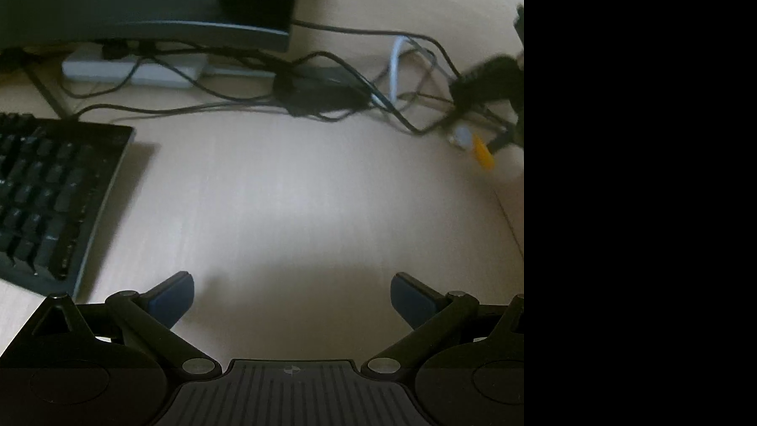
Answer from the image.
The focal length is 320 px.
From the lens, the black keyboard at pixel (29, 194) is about 16.1 cm away.
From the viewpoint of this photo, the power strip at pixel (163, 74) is 30.7 cm away.
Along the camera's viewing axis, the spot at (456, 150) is 32.6 cm out.
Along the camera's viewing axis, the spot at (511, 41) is 27.7 cm out.
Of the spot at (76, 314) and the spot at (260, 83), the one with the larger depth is the spot at (260, 83).
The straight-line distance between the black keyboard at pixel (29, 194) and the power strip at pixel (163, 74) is 20.5 cm.
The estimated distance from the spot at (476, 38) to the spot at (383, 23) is 13.4 cm.
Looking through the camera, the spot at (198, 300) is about 18.0 cm away.
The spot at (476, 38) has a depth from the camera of 29.0 cm.
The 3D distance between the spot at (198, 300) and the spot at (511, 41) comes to 48.2 cm.
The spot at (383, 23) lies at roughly 30.5 cm from the camera.
